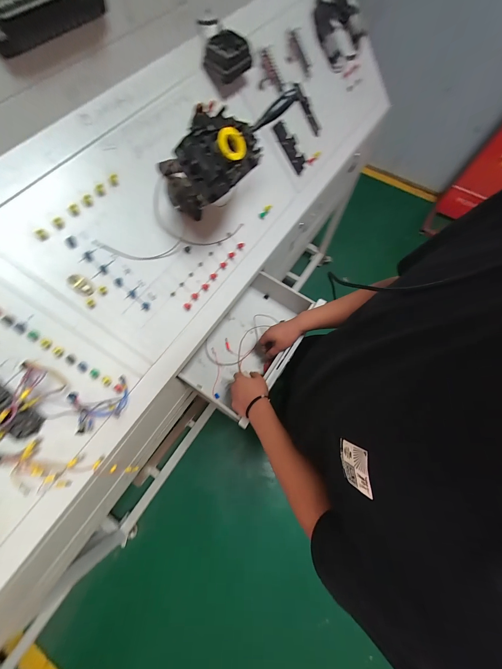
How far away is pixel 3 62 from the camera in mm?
352

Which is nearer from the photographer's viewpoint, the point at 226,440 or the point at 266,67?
the point at 266,67

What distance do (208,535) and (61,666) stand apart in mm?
867

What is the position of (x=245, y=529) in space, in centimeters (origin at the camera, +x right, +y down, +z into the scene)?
(-2.4, 86.3, 112.0)

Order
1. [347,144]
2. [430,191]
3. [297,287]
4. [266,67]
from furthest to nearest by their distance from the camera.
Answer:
[430,191], [297,287], [347,144], [266,67]

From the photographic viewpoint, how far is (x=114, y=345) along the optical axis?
1.698 ft

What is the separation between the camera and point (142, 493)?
4.049ft

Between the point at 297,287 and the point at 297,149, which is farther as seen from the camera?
the point at 297,287

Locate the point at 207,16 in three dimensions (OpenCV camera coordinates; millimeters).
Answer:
(-95, -691, 550)

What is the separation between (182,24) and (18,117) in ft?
1.295

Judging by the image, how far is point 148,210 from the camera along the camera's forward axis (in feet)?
1.753

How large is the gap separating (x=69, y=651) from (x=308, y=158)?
2.275 m

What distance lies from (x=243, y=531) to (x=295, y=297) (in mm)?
1061

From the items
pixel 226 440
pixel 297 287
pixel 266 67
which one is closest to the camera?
pixel 266 67

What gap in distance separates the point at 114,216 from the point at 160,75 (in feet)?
1.105

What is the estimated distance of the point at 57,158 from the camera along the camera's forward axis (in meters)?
0.439

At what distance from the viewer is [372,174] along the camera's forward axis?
1780 millimetres

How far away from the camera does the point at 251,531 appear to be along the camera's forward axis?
3.669 feet

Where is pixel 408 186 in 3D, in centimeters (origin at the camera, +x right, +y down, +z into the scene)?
(125.4, -117.8, 201.3)

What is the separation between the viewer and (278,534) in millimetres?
1119

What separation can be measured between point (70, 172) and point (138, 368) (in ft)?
1.248

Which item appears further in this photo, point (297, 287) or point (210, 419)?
point (297, 287)

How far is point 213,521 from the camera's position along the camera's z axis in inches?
44.22
